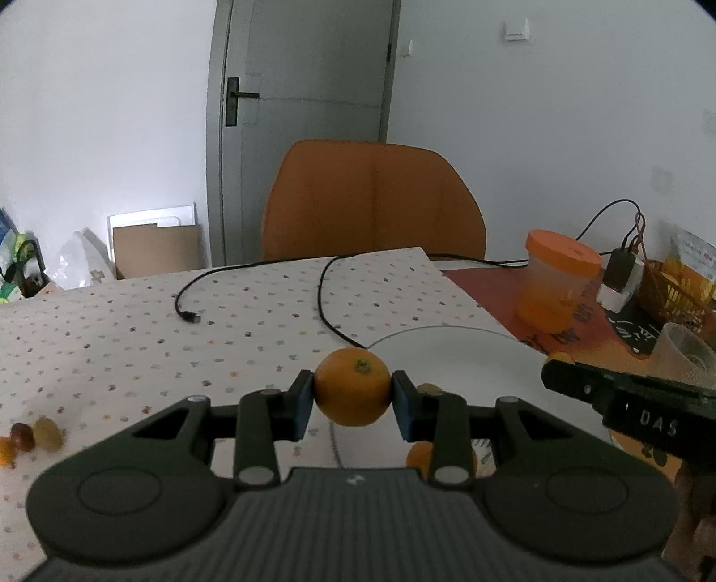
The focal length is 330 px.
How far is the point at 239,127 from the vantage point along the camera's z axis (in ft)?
4.37

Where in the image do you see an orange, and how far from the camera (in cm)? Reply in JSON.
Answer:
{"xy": [352, 387], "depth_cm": 13.7}

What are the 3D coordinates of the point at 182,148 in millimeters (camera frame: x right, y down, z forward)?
(-807, -703, 1291)

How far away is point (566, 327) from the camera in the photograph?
1.251 ft

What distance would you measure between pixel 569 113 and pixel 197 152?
4.894ft

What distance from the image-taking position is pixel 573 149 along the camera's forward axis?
68.2 cm

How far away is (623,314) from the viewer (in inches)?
17.57

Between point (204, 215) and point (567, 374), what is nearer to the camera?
point (567, 374)

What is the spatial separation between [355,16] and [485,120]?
0.94 metres

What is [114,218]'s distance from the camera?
128.0 cm

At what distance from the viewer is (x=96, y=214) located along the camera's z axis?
4.065ft

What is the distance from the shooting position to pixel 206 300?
14.16 inches

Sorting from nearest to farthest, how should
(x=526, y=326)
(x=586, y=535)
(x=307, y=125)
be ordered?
(x=586, y=535)
(x=526, y=326)
(x=307, y=125)

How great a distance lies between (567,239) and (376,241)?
41.9 centimetres

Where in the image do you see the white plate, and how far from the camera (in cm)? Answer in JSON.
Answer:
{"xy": [470, 358], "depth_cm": 28.0}

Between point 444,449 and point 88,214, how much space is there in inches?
71.89

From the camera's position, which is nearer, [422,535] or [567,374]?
[422,535]

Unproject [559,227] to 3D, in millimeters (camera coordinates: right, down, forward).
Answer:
(565, -201, 787)

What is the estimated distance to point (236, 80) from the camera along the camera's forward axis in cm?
120.7
